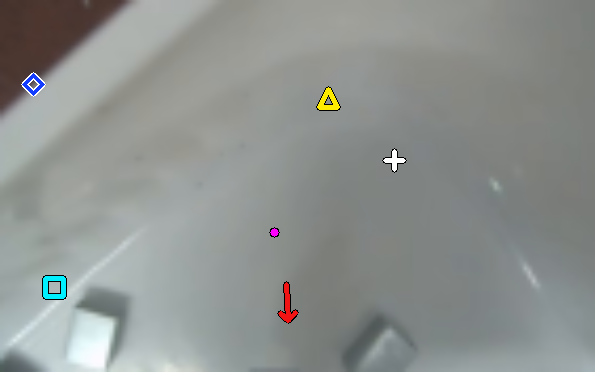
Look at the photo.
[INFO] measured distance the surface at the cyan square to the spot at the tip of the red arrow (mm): 67
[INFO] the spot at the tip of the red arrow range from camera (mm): 113
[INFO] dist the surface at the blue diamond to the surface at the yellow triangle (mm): 81
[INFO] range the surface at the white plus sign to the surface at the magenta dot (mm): 37
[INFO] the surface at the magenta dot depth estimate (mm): 109
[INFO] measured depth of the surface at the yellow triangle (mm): 106
